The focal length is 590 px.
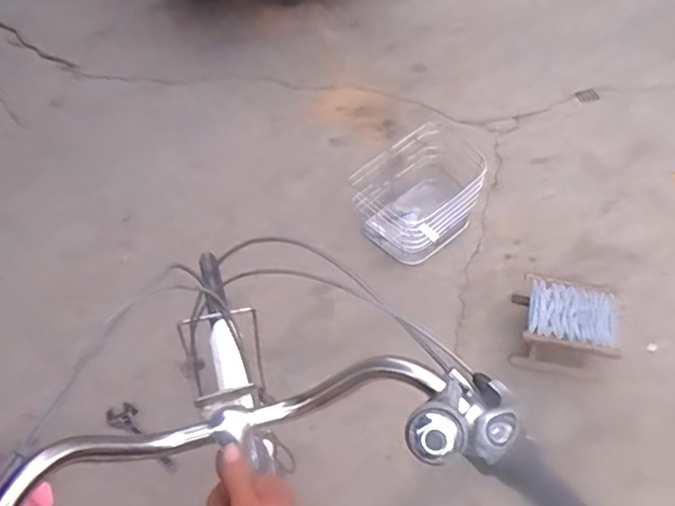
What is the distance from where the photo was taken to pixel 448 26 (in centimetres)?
220.1

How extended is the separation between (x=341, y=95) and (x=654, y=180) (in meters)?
1.08

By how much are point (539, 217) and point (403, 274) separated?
1.622 feet

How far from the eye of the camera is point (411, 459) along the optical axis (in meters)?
1.39

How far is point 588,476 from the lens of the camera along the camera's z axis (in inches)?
53.65

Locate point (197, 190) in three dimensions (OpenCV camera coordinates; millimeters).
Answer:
(-446, -199, 1879)

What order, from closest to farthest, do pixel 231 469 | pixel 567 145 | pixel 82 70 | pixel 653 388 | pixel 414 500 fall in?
pixel 231 469 → pixel 414 500 → pixel 653 388 → pixel 567 145 → pixel 82 70

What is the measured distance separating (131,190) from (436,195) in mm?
990

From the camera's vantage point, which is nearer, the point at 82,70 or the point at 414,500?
the point at 414,500

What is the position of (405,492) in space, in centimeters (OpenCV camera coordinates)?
(15.9, 56.6, 139.0)

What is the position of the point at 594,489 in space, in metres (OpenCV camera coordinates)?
(0.593, 0.546, 1.361)

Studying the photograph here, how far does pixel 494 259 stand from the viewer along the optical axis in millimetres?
1790

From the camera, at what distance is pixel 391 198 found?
73.65 inches

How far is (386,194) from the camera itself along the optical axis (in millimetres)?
1856

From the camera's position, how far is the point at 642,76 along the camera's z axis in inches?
85.73

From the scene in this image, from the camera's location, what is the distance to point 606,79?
217.8 cm

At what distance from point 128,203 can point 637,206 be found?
63.30 inches

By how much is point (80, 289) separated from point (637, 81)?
6.666ft

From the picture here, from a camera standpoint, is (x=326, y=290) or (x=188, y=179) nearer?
(x=326, y=290)

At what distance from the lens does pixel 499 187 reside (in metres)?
1.92

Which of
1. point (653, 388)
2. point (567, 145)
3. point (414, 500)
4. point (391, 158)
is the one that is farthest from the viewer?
point (567, 145)

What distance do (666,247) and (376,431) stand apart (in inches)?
42.46
